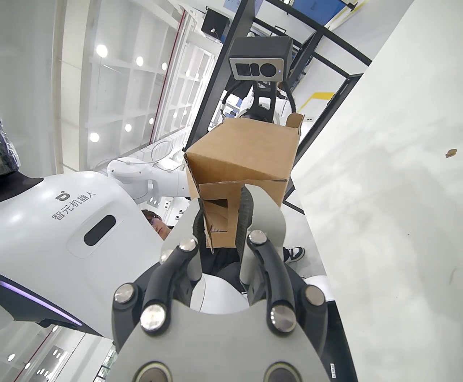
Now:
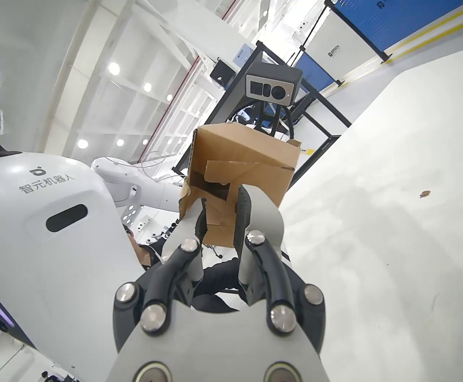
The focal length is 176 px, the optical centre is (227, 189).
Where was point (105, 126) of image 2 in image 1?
[110, 113]
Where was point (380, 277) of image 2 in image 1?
[400, 248]
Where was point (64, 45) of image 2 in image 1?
[46, 40]
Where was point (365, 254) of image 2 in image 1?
[386, 224]
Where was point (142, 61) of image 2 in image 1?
[127, 34]
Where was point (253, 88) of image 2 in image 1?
[240, 69]
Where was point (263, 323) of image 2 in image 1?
on the gripper
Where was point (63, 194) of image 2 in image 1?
[90, 211]
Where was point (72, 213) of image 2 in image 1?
[103, 225]
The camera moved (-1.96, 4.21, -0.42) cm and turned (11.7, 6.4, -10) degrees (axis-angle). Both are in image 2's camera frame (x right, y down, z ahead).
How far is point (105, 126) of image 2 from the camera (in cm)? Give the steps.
In image 1: (110, 113)
Lens distortion: small
Corrected for the turn = (110, 113) rotated by (-11.7, -6.4, 10) degrees = (103, 128)
Shift in x = 103 - 105 = -2 px, too small to triangulate
Estimated depth ≈ 357.3 cm
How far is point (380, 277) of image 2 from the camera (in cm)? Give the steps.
In image 1: (400, 248)
Lens distortion: too large to triangulate
Estimated depth ≈ 22.0 cm
